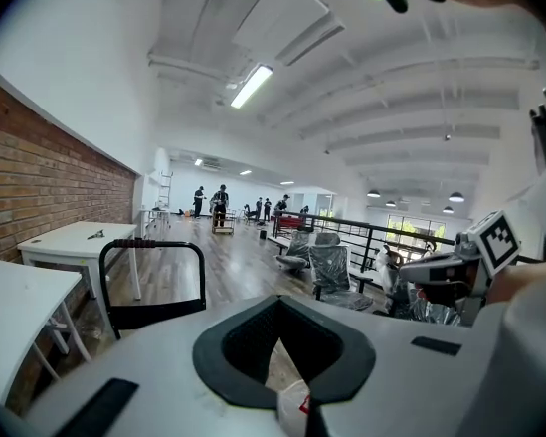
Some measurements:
Question: How far off is pixel (x=290, y=291) from whoever took this picture (meters)? Return JSON.
Answer: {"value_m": 1.84}

Question: depth of pixel (x=183, y=137)
Give it in meters. Return JSON.
Answer: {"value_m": 2.85}

Question: Tell me how far it is between pixel (x=154, y=159) and pixel (x=219, y=181). Give it in meters. Return JSON.
Answer: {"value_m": 2.45}

